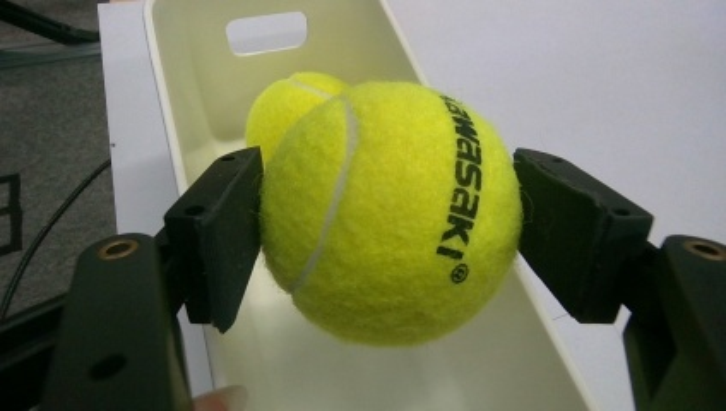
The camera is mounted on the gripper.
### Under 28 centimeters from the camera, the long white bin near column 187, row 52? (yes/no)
Yes

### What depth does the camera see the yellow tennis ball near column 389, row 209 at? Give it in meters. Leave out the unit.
0.065

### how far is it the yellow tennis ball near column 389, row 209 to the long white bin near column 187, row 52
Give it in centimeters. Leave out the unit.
16.0

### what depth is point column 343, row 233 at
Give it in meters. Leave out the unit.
0.066

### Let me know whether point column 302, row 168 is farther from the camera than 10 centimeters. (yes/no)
No

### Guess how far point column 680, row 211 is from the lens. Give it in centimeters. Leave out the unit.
25.0

